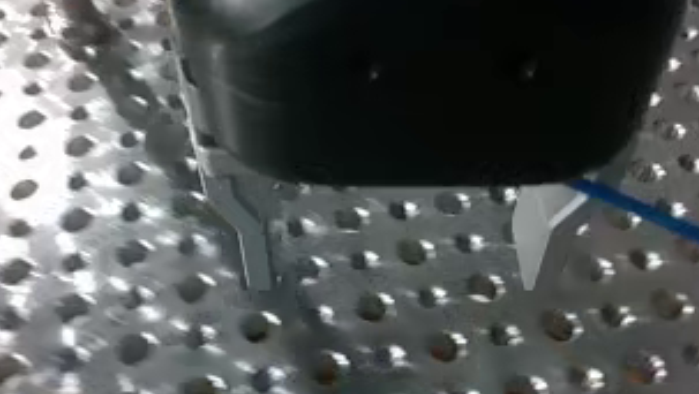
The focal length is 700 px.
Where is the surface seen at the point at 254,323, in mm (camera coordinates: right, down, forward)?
(-23, 30, 167)

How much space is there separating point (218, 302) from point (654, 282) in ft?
0.356

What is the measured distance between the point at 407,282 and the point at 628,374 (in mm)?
55

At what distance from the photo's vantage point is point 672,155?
0.669ft

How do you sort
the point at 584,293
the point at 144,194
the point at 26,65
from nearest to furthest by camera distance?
the point at 584,293 < the point at 144,194 < the point at 26,65

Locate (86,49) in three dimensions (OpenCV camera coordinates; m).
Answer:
(-0.086, -0.048, 0.234)

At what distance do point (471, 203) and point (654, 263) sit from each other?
1.91 inches

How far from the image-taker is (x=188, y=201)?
0.628 ft

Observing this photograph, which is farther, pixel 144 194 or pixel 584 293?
pixel 144 194

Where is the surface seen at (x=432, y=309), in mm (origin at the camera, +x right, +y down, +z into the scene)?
(20, 28, 169)

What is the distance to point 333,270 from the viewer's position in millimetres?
177

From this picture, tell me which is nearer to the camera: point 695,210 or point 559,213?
point 559,213

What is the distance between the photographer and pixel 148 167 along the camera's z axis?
20.0cm

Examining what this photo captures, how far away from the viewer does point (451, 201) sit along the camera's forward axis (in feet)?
0.629

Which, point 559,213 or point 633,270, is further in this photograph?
point 633,270

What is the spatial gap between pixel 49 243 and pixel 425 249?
0.098m

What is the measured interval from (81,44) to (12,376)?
0.396 feet

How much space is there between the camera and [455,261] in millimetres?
179

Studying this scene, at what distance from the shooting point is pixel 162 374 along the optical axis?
15.7cm

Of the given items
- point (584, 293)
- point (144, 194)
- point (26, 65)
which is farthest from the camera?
point (26, 65)

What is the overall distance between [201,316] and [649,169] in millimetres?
131

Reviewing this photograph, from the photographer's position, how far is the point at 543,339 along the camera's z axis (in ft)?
0.537

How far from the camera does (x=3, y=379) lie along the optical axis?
15.6cm
